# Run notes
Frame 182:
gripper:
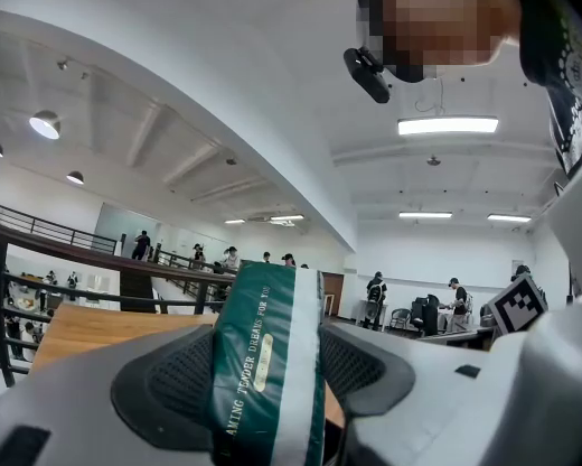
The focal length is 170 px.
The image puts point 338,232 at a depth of twelve feet.
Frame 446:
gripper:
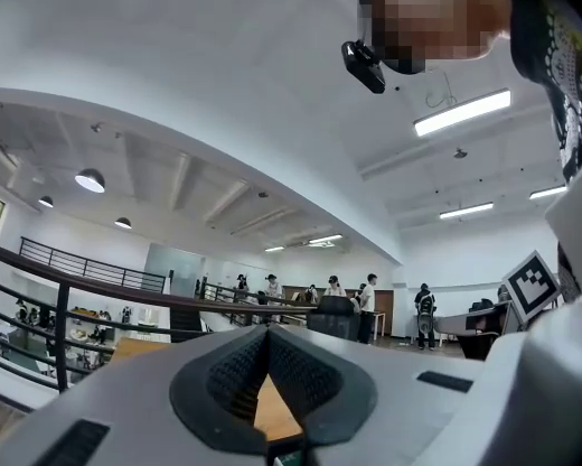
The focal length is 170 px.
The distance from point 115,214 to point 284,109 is nineteen feet.
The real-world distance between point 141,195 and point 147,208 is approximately two feet.
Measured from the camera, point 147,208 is fifteen feet away.
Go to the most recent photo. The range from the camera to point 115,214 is twelve feet.
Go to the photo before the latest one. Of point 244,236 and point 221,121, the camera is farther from point 244,236.
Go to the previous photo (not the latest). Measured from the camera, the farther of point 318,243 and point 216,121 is point 318,243.
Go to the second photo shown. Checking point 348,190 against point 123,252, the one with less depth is point 348,190.
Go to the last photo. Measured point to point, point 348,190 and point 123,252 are twenty-two feet apart.
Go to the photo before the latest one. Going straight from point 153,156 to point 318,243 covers twenty feet.
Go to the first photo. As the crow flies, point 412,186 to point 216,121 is fourteen feet.
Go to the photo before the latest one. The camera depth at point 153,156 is thirteen feet.
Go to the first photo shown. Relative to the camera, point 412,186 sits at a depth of twelve feet.
